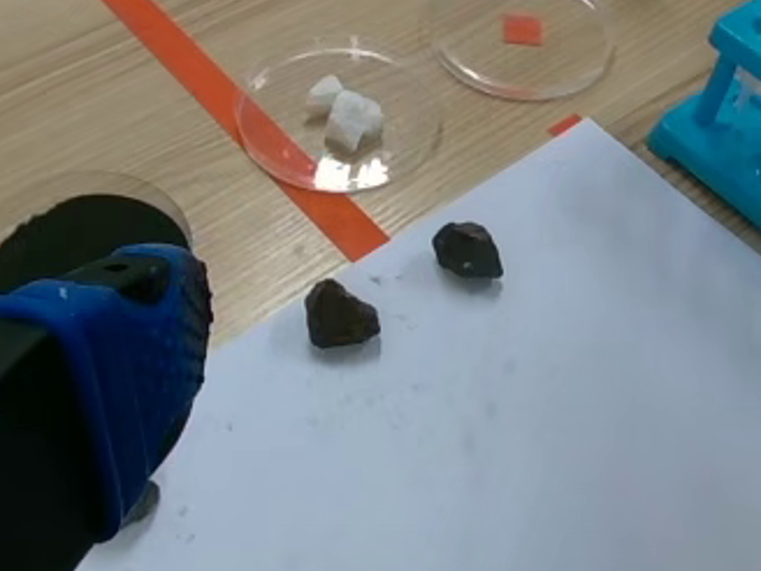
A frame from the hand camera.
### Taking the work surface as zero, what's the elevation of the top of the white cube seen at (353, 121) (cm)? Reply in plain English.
Measured up from the work surface, the highest point of the white cube seen at (353, 121) is at 1.7cm.

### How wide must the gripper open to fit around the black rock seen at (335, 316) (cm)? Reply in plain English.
For the black rock seen at (335, 316), the width is 2.5cm.

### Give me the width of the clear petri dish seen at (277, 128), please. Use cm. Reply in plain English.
The clear petri dish seen at (277, 128) has a width of 9.2cm.

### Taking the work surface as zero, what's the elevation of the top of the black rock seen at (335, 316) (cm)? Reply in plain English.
The top of the black rock seen at (335, 316) is 2.2cm above the work surface.

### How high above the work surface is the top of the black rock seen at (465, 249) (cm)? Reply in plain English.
Measured up from the work surface, the highest point of the black rock seen at (465, 249) is at 2.1cm.

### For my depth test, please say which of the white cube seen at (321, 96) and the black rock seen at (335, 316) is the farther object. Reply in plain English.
Seen from the camera, of the white cube seen at (321, 96) and the black rock seen at (335, 316) the further one is the white cube.

